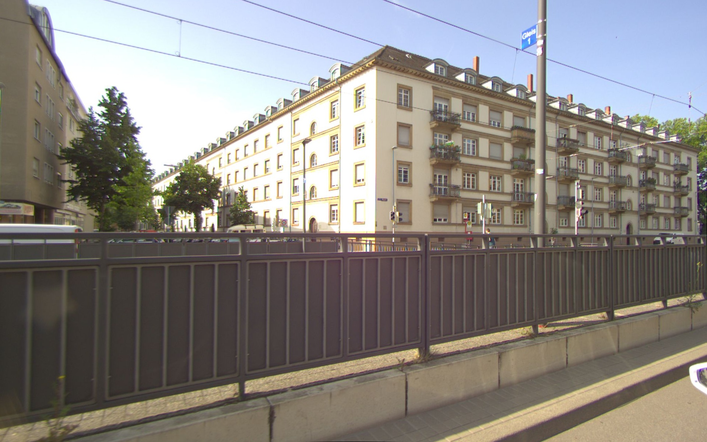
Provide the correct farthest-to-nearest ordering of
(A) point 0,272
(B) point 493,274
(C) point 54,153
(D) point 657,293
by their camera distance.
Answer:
(C) point 54,153, (A) point 0,272, (D) point 657,293, (B) point 493,274

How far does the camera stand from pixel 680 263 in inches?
212

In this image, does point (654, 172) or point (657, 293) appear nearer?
point (657, 293)

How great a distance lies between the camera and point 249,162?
165ft

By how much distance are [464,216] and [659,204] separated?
4139 cm

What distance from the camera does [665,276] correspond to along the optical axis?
5.15 metres

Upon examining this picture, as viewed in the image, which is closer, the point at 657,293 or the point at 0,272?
the point at 657,293

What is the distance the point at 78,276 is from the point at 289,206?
104ft

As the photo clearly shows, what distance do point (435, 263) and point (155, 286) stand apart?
875cm

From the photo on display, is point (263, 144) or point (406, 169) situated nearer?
point (406, 169)

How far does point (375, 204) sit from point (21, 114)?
25.7 meters

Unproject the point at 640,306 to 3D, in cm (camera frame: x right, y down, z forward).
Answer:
(372, 104, 474)

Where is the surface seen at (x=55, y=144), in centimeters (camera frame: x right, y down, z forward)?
(-2760, -694, 3323)

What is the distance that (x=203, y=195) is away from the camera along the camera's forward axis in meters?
52.8

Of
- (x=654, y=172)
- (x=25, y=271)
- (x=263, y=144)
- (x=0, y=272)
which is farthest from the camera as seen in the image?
(x=654, y=172)

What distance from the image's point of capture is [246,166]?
167 feet

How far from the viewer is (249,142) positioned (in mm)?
50268

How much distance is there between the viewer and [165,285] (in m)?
9.66

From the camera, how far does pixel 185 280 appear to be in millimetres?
9985

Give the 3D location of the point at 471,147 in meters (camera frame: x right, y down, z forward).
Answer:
(11.63, -7.37, 36.60)

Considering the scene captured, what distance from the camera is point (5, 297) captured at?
25.9 ft

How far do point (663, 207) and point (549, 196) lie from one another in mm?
28435

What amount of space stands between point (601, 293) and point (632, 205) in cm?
5839
